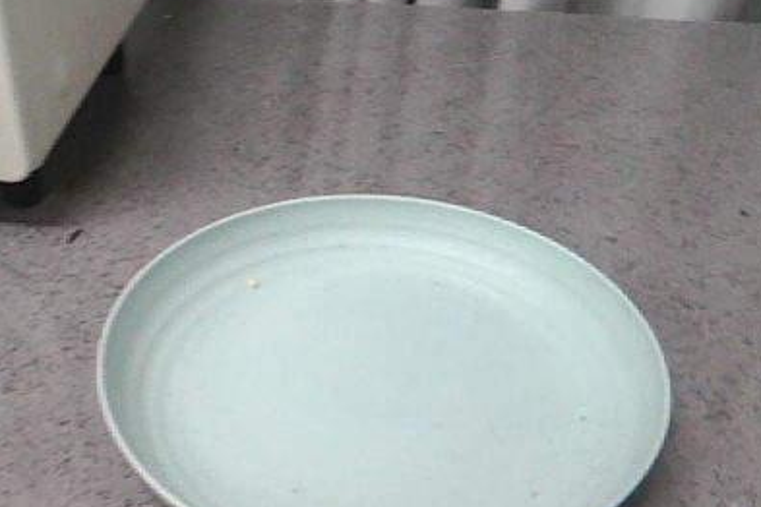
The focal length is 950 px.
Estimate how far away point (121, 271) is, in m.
0.411
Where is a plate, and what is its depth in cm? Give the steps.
Position in the image: (395, 387)
Opposite edges: (99, 389), (669, 389)
Span in the image = 669 - 99 = 570 px
Physical span ~ 19.4 cm
Distance = focal length * physical span / span in the image = 950 * 19.4 / 570 = 32.3 cm
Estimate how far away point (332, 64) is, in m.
0.575
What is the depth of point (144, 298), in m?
0.363
